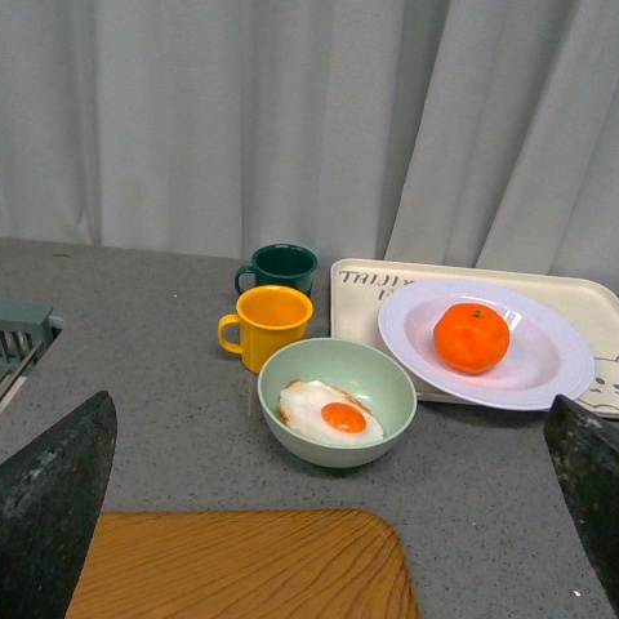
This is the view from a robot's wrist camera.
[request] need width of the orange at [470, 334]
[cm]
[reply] 7.3cm
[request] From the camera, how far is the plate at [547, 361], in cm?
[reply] 56.5cm
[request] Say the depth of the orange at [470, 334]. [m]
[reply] 0.520m
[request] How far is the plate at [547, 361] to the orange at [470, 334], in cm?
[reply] 11.7cm
